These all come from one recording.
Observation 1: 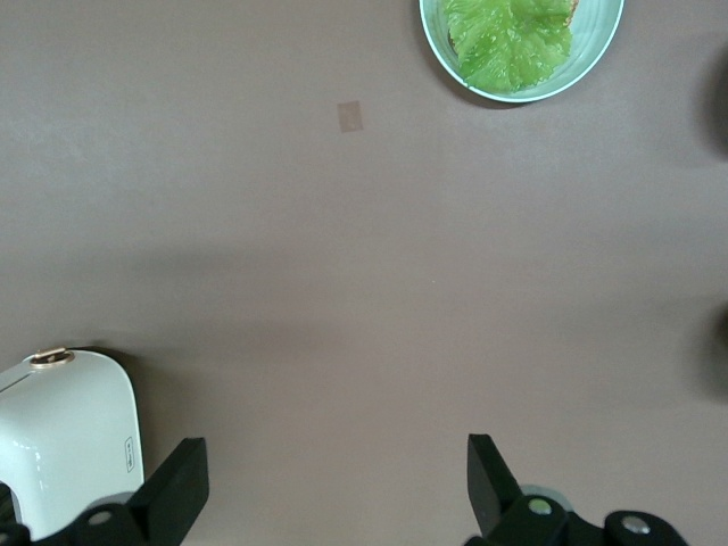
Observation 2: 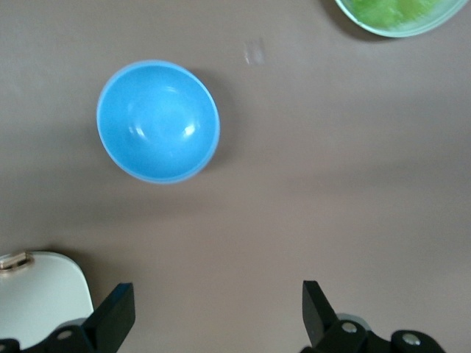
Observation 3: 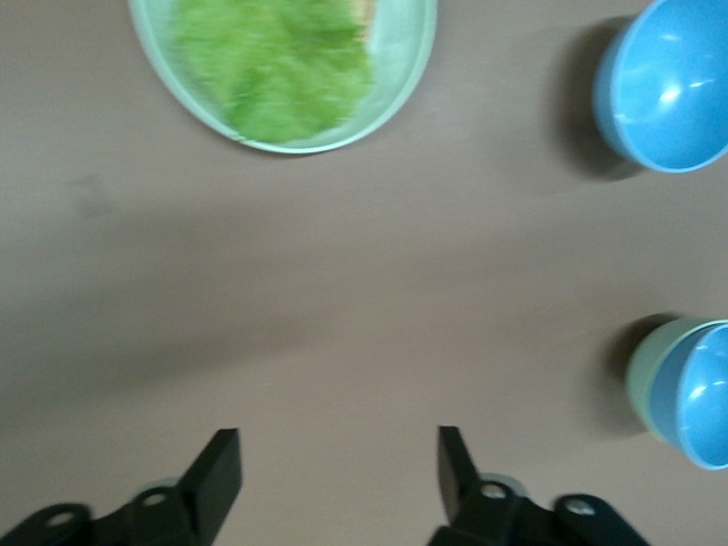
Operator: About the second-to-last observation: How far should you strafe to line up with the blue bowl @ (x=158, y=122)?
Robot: Maybe 0.092m to the left.
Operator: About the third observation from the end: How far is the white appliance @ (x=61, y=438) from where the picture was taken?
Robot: The white appliance @ (x=61, y=438) sits about 0.405m away.
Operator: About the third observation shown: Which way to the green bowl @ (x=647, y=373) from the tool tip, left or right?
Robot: right
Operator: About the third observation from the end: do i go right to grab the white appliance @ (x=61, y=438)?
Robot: no
